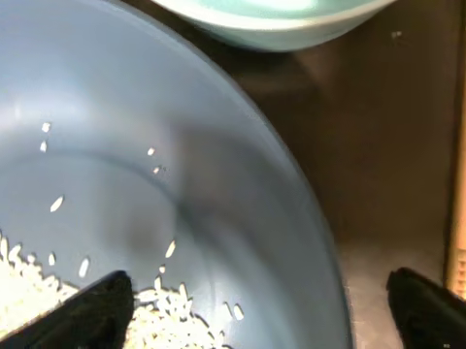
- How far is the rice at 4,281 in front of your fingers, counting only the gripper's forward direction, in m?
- 0.021 m.
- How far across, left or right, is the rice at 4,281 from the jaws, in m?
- 0.100 m left.
